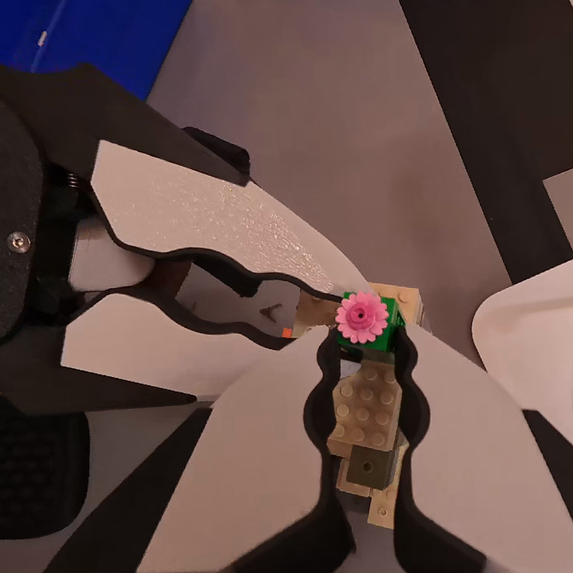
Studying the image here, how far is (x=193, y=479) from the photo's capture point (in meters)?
0.08

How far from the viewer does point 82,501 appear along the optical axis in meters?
0.39

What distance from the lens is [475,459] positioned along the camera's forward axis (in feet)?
0.24

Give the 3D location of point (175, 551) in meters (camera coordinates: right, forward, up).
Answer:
(-0.016, 0.064, -0.041)

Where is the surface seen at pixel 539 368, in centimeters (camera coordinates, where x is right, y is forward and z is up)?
(18.1, 27.6, -5.9)

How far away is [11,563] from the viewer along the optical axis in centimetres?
40.3

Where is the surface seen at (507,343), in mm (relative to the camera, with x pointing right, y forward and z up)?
(162, 290, -43)

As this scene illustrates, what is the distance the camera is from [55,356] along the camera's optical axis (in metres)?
0.14

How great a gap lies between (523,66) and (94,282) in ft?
1.19

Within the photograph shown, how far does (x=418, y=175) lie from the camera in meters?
0.36

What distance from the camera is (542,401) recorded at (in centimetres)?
26.8

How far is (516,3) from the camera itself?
0.37 meters

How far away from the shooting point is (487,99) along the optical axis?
0.36 metres
